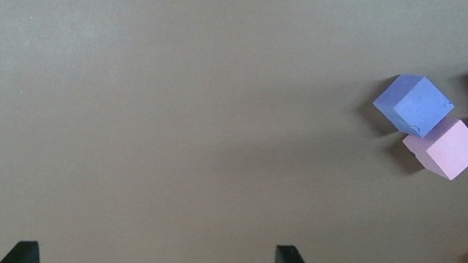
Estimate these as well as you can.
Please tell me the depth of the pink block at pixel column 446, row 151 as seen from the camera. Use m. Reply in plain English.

Measured from the camera, the pink block at pixel column 446, row 151 is 0.545 metres away.

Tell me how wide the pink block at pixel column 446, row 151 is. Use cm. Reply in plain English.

The pink block at pixel column 446, row 151 is roughly 7.5 centimetres across.

